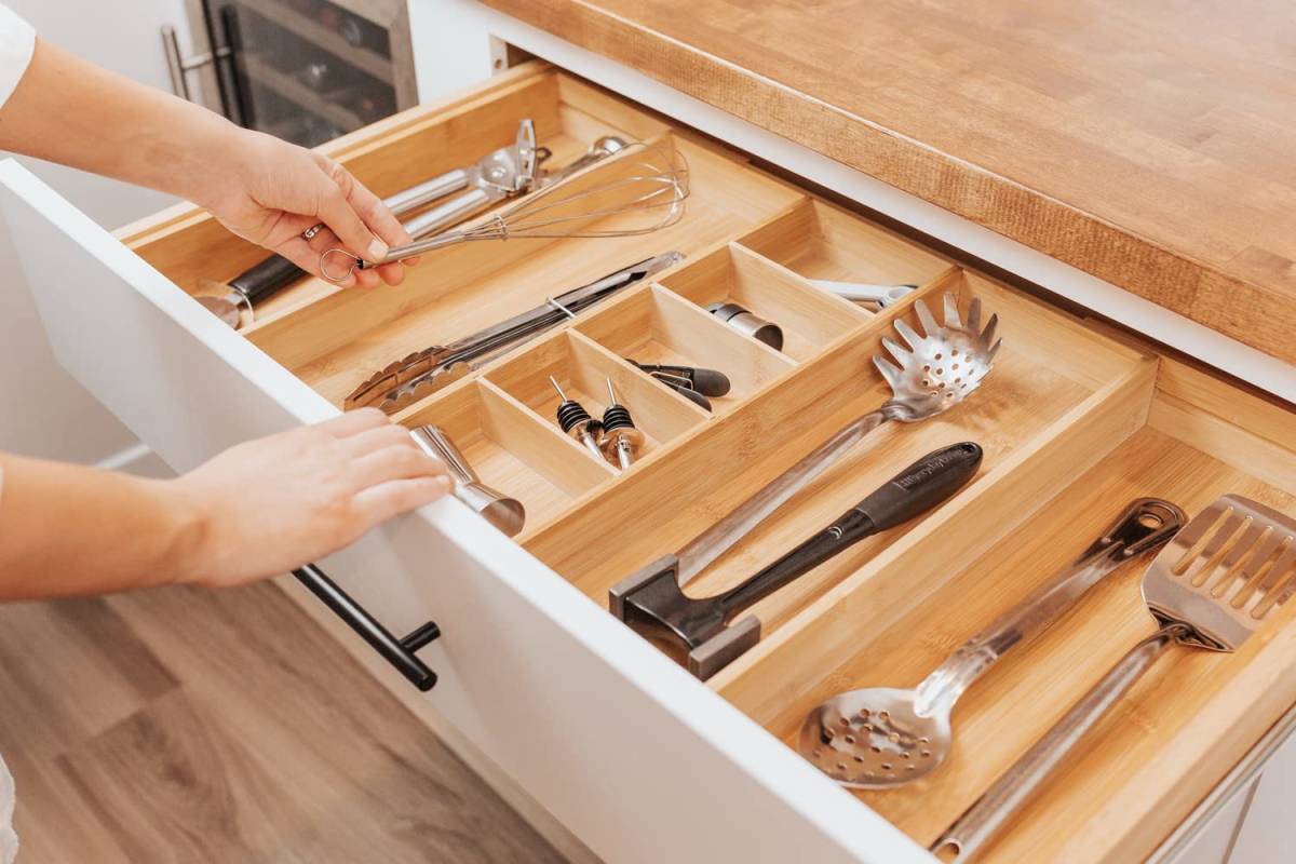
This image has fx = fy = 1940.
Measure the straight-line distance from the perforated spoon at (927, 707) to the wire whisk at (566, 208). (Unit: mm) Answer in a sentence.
The 3D distance between the perforated spoon at (927, 707) and the wire whisk at (566, 208) comes to 546 mm.

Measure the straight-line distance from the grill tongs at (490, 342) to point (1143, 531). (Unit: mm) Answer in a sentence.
The 3D distance between the grill tongs at (490, 342) and point (1143, 531) comes to 459 mm.

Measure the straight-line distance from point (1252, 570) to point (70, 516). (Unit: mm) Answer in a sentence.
The 3D distance between point (1252, 570) and point (70, 516) comes to 675 mm.

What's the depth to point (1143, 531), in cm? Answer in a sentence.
From the lens, point (1143, 531) is about 120.4 cm away.

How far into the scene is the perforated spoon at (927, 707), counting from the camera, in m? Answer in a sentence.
Seen from the camera, the perforated spoon at (927, 707) lies at a depth of 1.103 m.

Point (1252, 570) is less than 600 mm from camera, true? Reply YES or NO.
NO.

